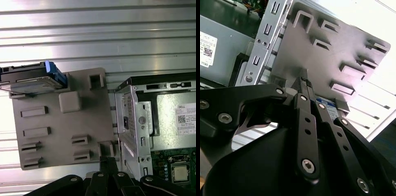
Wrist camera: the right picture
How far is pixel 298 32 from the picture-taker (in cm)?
32.4

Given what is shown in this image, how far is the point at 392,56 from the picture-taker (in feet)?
1.180

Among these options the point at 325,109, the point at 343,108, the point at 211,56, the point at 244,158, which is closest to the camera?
the point at 244,158

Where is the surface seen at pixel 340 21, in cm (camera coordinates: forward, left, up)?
(31.5, -8.3, 14.8)

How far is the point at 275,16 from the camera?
16.1cm

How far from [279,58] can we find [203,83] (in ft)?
0.606

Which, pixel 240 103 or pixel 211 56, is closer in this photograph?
pixel 240 103

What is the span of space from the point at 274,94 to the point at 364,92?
35.1 cm

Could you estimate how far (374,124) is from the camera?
1.526 ft

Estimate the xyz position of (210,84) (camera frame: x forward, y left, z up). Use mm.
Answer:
(209, 117, 18)

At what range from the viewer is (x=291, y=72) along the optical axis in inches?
14.66

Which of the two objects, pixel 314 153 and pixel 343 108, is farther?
pixel 343 108

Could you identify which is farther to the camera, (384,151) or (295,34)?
(384,151)

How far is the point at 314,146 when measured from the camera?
0.078 meters

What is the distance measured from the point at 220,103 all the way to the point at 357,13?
1.067ft

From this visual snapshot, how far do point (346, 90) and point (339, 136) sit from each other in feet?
1.000

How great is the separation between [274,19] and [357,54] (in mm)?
242

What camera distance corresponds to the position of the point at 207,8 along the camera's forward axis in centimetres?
28.6

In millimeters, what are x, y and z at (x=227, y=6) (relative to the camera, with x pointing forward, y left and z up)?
(293, 132, 172)

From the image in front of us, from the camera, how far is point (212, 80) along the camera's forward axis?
21.3 centimetres

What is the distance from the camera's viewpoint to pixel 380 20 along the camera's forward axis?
321 millimetres

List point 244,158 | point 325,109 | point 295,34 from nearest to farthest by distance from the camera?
point 244,158
point 325,109
point 295,34

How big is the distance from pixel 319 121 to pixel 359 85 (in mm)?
311
